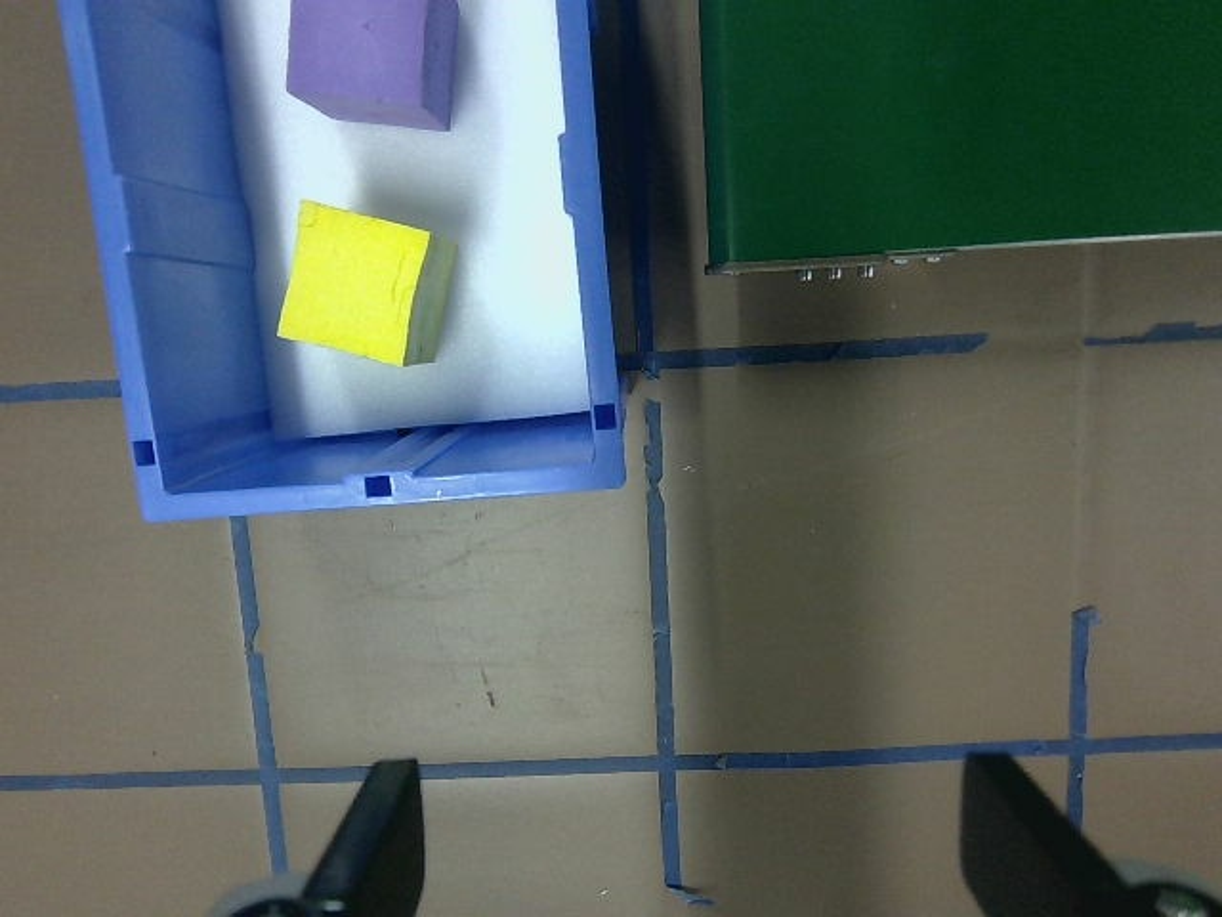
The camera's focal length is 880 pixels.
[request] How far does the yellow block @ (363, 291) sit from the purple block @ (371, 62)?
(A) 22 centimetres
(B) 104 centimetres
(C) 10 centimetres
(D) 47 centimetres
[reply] (C)
